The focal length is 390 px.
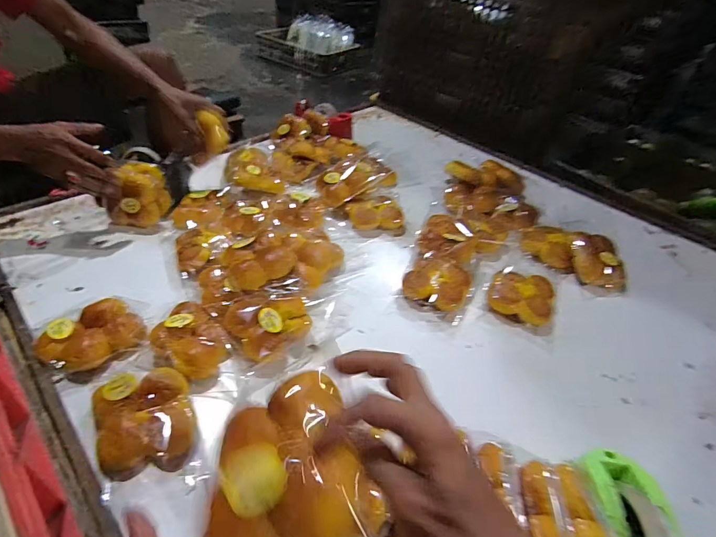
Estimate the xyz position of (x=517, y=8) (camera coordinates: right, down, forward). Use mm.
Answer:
(430, -711, 1072)

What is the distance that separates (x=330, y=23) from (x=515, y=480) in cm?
270.5

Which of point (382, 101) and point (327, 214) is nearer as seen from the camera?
point (327, 214)

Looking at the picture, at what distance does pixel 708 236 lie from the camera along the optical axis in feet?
3.243

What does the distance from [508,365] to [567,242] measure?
0.328 m

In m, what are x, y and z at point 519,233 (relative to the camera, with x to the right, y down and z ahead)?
(0.339, -0.077, 0.857)

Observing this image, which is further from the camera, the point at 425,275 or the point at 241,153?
the point at 241,153

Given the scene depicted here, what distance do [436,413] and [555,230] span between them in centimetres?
74.5

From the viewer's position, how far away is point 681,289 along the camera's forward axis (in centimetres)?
86.7

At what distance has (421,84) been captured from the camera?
4.522 feet

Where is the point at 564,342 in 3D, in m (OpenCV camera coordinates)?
(0.342, 0.122, 0.689)

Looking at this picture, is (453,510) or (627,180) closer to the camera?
(453,510)

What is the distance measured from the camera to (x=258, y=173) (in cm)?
87.4

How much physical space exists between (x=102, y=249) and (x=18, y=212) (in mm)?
254

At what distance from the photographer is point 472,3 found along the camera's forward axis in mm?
1138

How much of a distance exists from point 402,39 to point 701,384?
1.235 m

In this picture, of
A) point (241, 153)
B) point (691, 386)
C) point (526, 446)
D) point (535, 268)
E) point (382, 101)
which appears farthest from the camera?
point (382, 101)

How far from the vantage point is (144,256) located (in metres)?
0.704

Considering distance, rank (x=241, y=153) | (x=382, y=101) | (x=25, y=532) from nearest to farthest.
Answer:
(x=25, y=532), (x=241, y=153), (x=382, y=101)

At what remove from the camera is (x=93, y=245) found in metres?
0.718

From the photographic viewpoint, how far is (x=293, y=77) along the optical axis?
2.554 meters

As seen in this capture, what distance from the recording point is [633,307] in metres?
0.791

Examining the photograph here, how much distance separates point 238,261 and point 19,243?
459 millimetres
